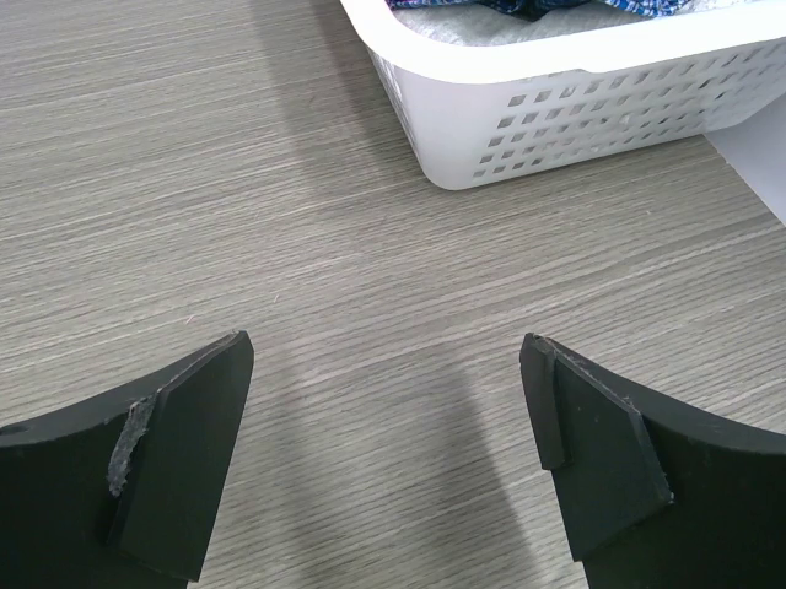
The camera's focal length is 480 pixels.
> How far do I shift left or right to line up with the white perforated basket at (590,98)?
7.7 centimetres right.
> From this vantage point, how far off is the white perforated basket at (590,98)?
18.3 centimetres.
